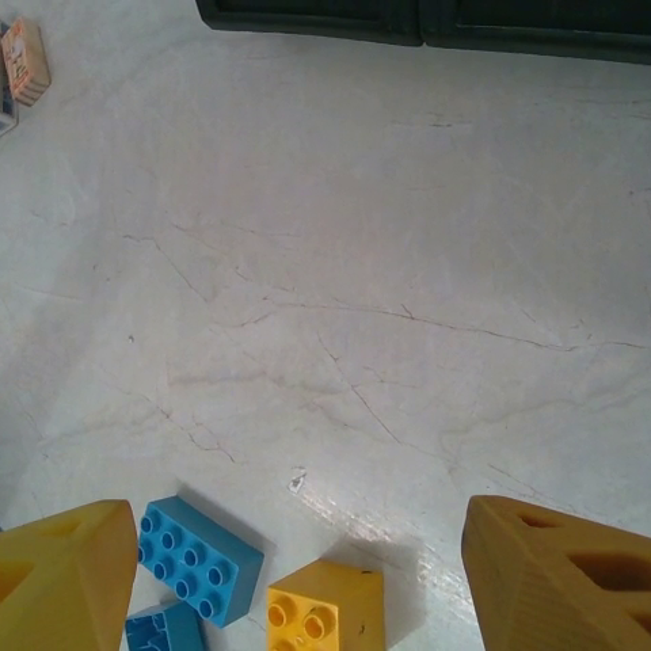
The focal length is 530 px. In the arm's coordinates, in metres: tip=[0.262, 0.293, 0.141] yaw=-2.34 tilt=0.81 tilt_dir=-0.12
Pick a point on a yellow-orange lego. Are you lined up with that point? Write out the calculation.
Yellow-orange lego: pixel (323, 610)
Where the gripper would land if it went straight down: (480, 463)
Offset right in the image: about -0.049 m
Offset up in the image: about -0.050 m
Image right, in the arm's axes = (cos(yaw), sin(yaw)) = (cos(-2.34), sin(-2.34)) = (-0.696, -0.718)
Image up, in the arm's axes = (-sin(yaw), cos(yaw)) = (0.718, -0.696)
Move = offset right * image right + offset up * image up = -0.049 * (-0.696, -0.718) + (-0.050) * (0.718, -0.696) = (-0.002, 0.070) m
New position = tip + move = (0.262, 0.293) + (-0.002, 0.070) = (0.260, 0.363) m
Length of the move = sqrt((-0.002)^2 + 0.070^2) = 0.070 m
Lined up (within 0.02 m)? 0.070 >= 0.02, so no
